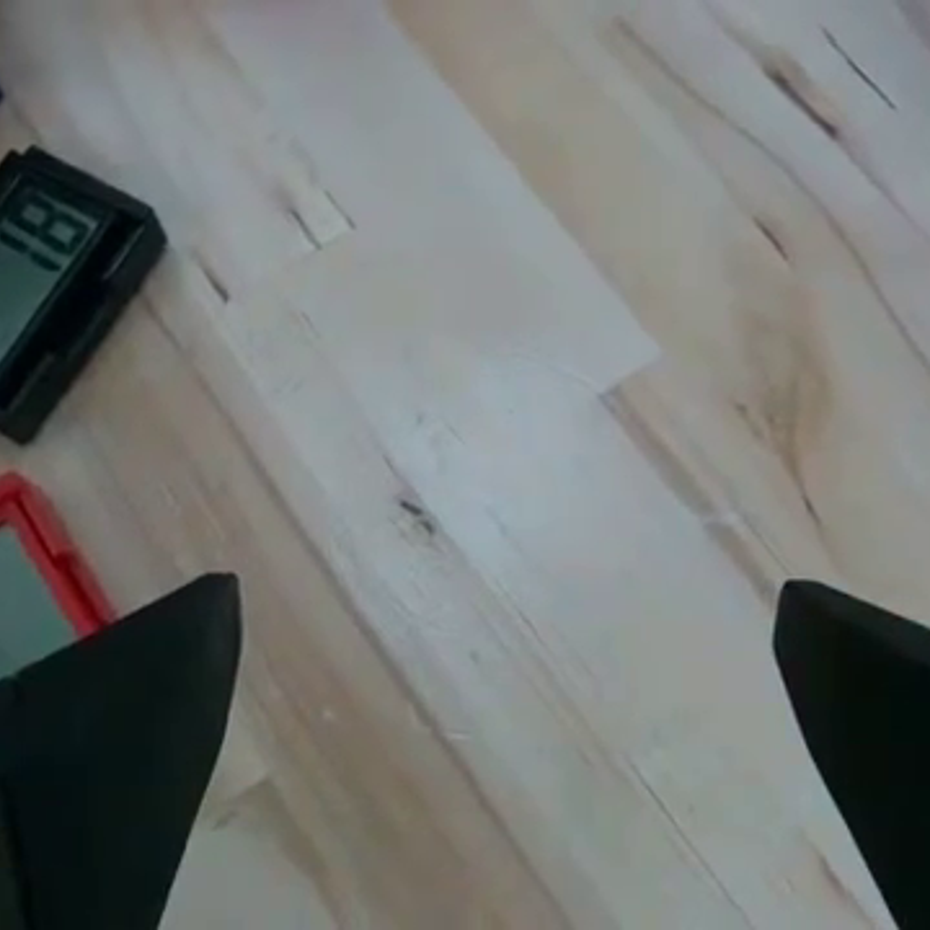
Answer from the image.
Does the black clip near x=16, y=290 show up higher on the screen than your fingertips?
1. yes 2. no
1. yes
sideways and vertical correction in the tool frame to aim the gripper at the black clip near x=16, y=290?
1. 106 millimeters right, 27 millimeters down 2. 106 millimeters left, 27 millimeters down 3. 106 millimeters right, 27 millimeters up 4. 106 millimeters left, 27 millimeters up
4. 106 millimeters left, 27 millimeters up
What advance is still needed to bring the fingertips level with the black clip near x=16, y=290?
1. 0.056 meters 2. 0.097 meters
2. 0.097 meters
